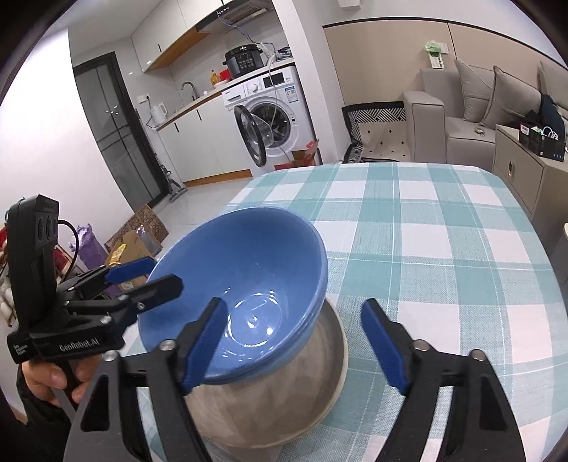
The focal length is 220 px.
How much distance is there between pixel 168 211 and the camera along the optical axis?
81.20 inches

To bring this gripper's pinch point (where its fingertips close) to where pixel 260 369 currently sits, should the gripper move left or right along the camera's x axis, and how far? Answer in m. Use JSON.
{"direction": "left", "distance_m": 0.020}

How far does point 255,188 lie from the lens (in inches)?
22.71

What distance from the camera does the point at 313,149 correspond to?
130.0 cm

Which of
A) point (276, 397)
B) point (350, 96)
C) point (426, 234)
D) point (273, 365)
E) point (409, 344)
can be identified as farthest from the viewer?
point (350, 96)

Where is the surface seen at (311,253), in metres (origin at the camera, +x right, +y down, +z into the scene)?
(0.013, 0.006, 0.166)

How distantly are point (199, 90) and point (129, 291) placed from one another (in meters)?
2.797

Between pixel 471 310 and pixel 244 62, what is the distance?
182.1cm

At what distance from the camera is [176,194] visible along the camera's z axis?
2.259m

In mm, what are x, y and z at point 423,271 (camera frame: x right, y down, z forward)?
(167, 33, 243)

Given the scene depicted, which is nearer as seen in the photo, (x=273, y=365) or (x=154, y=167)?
(x=273, y=365)

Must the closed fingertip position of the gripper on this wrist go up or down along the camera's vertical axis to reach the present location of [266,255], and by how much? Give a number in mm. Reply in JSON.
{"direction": "up", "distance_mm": 27}

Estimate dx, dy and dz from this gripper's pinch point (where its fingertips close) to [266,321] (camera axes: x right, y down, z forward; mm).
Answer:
(-28, 35, 69)

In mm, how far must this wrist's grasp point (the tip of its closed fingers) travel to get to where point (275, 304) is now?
82

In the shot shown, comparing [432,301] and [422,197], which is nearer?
[432,301]

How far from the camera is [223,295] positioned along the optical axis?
222mm

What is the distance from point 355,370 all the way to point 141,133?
2738mm

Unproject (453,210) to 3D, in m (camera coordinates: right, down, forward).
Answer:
(0.281, -0.063, 0.304)

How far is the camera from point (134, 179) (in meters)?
1.855

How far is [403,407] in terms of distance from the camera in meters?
0.042

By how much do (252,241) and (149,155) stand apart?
100.79 inches

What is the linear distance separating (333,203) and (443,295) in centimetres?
26.7

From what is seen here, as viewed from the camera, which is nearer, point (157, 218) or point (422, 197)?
point (422, 197)

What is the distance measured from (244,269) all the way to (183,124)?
2234 mm

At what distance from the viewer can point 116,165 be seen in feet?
5.330

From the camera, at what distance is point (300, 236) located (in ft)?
0.591

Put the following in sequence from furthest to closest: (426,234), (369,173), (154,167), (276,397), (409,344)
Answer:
1. (154,167)
2. (369,173)
3. (426,234)
4. (276,397)
5. (409,344)
